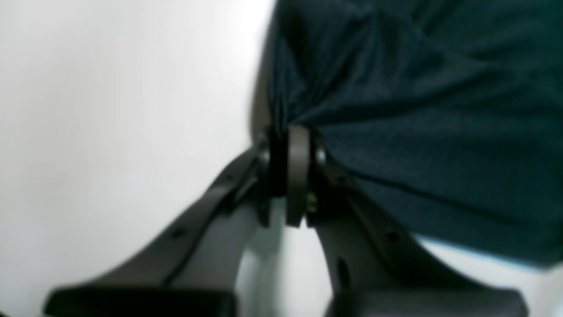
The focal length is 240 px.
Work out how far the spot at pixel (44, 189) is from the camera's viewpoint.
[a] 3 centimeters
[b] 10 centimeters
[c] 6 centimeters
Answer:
b
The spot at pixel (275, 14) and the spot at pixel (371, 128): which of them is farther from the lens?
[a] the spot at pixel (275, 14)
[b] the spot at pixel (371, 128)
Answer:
b
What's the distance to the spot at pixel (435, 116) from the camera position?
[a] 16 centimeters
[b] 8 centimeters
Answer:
a
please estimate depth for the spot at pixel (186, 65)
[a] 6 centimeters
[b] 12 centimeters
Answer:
b
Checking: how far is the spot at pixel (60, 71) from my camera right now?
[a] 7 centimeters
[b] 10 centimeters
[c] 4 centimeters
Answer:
b
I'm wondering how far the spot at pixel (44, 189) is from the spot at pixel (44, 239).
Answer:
2 centimeters.
